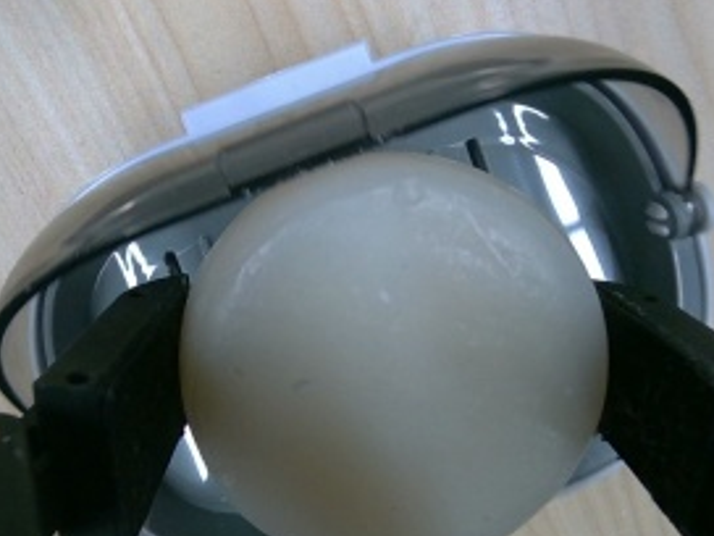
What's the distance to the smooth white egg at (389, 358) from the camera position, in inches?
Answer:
3
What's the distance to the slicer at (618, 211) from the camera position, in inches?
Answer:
5
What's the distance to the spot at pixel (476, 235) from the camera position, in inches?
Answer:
3
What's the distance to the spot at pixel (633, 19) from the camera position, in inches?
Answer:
6
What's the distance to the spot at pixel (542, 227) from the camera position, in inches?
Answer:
3
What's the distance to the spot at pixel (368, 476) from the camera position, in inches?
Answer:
3
